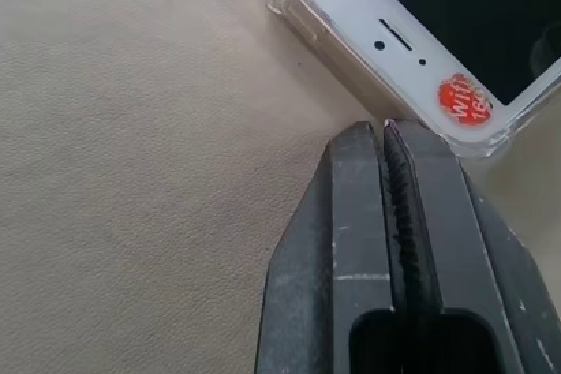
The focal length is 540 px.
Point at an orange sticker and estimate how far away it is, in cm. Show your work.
Pixel: (463, 98)
Opposite edges: (443, 81), (484, 122)
Span in the image = √((484 − 443)² + (122 − 81)²) = 58 px
Real span ≈ 1.1 cm
Depth = focal length × real span / span in the image = 540 × 1.1 / 58 = 10.2 cm
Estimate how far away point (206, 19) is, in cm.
11.2
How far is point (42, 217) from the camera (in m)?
0.086
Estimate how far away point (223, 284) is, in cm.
8.7
